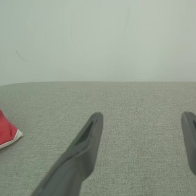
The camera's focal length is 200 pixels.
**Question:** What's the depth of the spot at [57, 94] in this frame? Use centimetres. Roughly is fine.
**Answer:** Roughly 43 cm from the viewpoint.

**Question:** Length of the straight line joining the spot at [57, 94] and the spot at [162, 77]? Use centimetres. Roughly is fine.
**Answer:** That's roughly 35 cm.

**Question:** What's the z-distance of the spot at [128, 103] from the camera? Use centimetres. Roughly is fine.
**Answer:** Looks like 35 cm.

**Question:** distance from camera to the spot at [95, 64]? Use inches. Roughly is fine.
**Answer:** I'd estimate 25 in.

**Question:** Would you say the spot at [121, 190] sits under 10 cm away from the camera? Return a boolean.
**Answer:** false

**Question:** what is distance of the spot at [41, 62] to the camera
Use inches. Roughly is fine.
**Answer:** Looks like 26 in.

